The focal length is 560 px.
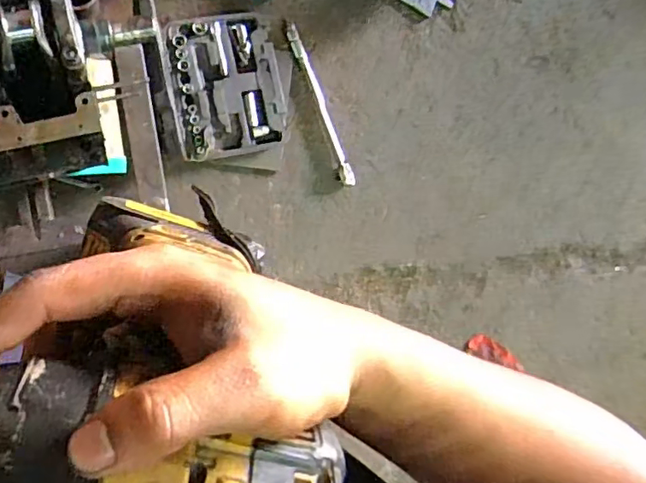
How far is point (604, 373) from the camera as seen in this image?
173.6 centimetres

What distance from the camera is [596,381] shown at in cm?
172.0

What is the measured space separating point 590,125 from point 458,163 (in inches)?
16.09

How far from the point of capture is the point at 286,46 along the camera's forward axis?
1355 millimetres

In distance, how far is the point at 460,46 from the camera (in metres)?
1.544

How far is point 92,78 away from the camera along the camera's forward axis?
89.5 centimetres

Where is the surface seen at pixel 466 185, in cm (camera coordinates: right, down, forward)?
(37.6, -15.4, 156.1)

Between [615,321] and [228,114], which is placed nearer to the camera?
[228,114]

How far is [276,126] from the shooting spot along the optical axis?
132.2 centimetres

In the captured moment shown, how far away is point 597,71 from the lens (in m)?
1.649

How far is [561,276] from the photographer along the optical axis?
5.578 feet

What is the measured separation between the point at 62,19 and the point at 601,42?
1.519 m

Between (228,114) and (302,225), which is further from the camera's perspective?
(302,225)

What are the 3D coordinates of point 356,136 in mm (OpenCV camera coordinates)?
(83, -273, 1462)

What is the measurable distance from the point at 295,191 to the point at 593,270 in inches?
36.37

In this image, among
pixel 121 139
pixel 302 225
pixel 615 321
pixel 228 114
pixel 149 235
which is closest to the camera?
pixel 149 235

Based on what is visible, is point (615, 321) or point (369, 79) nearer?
point (369, 79)

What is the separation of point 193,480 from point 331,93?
132.7 cm

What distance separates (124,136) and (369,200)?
2.327ft

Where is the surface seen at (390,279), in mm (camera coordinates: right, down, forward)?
(165, 93, 1480)

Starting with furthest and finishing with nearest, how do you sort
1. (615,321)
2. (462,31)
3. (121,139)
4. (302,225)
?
(615,321) → (462,31) → (302,225) → (121,139)

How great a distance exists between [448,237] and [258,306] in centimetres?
138.5

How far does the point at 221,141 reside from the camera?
4.174 ft
